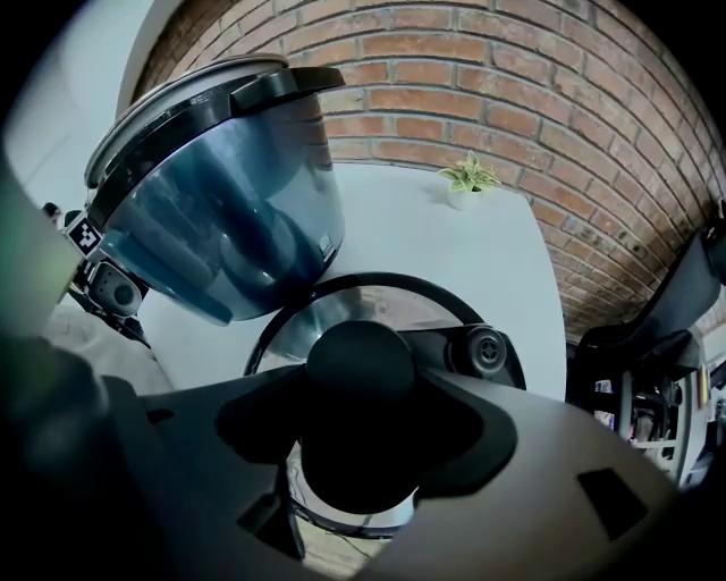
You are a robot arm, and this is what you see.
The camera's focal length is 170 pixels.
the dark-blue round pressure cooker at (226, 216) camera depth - 0.083 meters
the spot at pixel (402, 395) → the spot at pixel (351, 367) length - 0.033 meters
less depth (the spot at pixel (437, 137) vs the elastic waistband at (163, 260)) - not in frame
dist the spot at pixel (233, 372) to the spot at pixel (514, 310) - 0.317 meters
